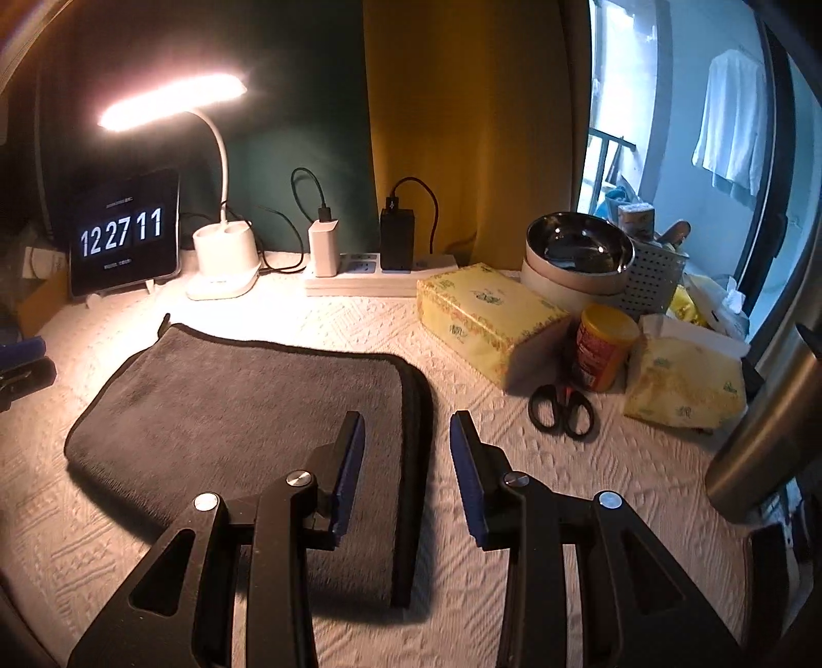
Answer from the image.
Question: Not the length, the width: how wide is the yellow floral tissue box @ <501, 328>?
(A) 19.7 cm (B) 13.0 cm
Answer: B

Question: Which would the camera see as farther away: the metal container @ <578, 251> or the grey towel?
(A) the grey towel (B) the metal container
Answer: B

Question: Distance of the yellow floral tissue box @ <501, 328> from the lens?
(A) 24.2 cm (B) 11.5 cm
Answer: A

